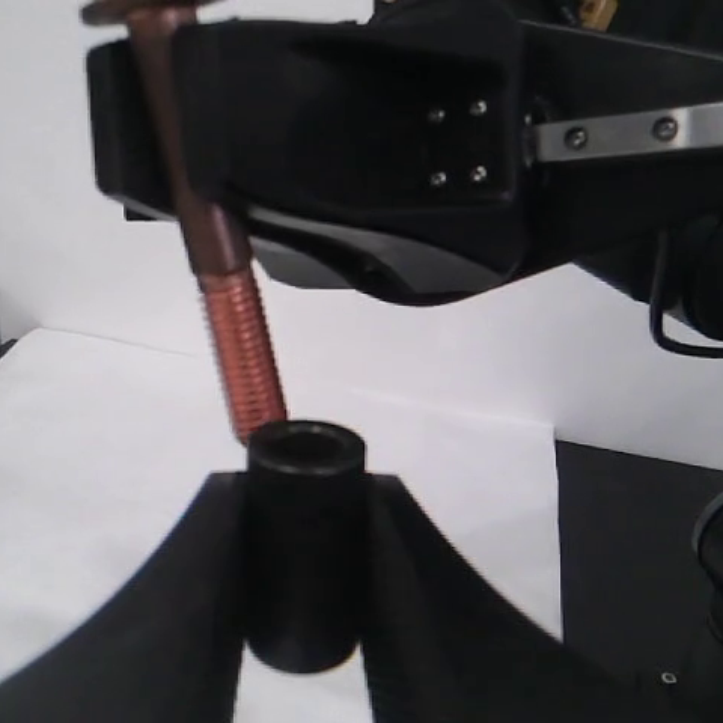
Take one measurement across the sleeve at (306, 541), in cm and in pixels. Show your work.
True size ≈ 3.5 cm
Edge pixels: (306, 422), (306, 674)
Size in the image = 674 - 422 = 252 px
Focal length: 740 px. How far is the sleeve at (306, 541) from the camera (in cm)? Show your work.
Depth = focal length · true size / size in the image = 740 · 3.5 / 252 = 10.3 cm
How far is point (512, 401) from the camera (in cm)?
70.5
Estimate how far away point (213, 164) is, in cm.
11.3
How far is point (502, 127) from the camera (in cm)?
13.8
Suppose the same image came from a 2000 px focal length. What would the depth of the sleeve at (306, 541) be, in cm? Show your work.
Depth = focal length · true size / size in the image = 2000 · 3.5 / 252 = 27.8 cm
